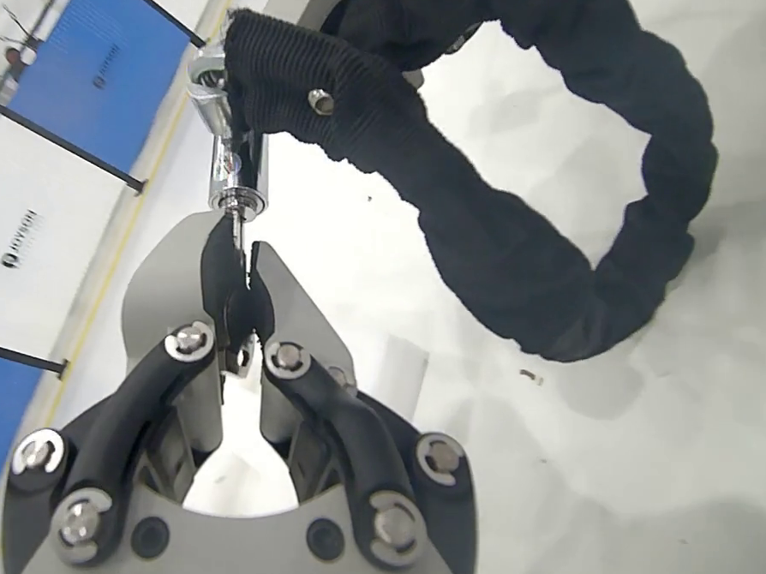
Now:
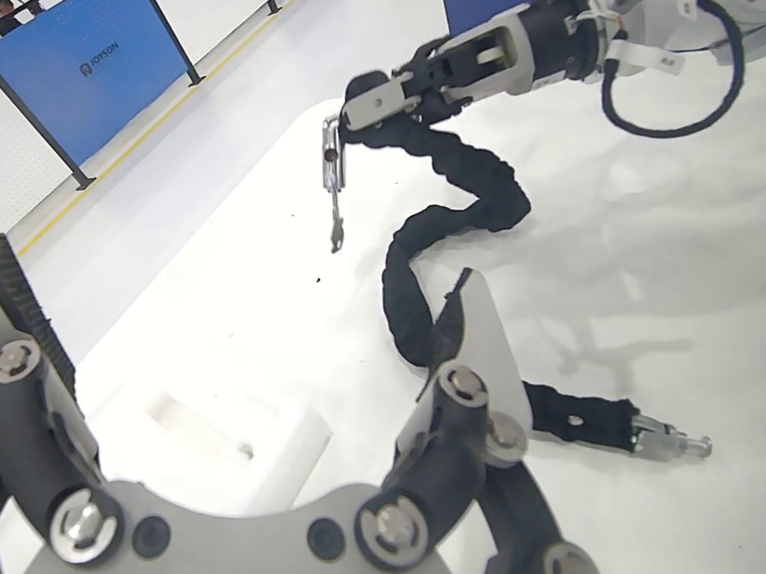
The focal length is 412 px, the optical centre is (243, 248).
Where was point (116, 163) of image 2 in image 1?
[159, 157]
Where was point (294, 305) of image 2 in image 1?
[348, 230]
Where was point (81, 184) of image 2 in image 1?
[137, 189]
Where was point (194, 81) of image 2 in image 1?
[201, 47]
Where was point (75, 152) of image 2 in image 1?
[120, 163]
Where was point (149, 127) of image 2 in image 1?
[177, 110]
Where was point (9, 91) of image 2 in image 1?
[44, 131]
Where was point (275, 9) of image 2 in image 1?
out of view
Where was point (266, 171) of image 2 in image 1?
hidden
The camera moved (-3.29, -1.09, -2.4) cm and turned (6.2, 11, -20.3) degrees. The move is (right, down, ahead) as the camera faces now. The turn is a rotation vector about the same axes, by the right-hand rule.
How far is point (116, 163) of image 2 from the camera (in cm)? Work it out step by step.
In image 1: (159, 157)
Lens distortion: small
With the camera's turn undone = (159, 157) rotated by (-6.2, -11, 20.3) degrees = (108, 160)
Shift in x = 108 - 116 = -8 px, too small to triangulate
Estimated depth: about 316.8 cm
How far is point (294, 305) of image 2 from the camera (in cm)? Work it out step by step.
In image 1: (348, 230)
Lens distortion: small
With the camera's turn undone = (348, 230) rotated by (-6.2, -11, 20.3) degrees = (261, 297)
Shift in x = 261 - 294 = -33 px
Pixels from centre = 261 - 243 = 18 px
Depth = (focal length * move right - pixels from centre * move ahead) / shift = (412 * (-3.29) - 18 * (-2.4)) / (-33) = (-1355.48 - (-43.2)) / (-33) = -1312.28 / (-33) = 39.8 cm
